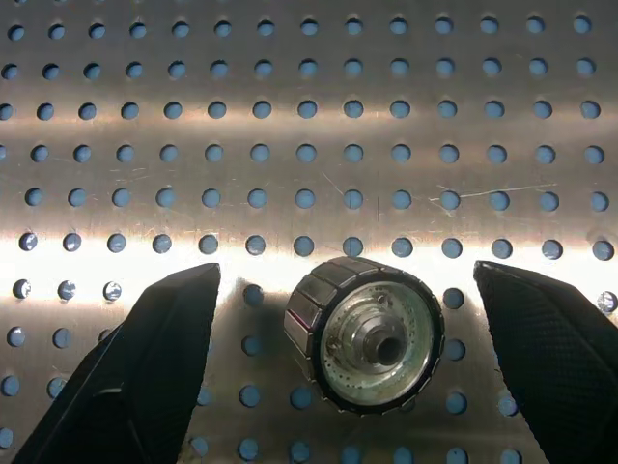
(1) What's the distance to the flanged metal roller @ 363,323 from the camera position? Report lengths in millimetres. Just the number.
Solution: 85
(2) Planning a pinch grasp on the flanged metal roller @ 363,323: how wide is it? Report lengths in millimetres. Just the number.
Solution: 38
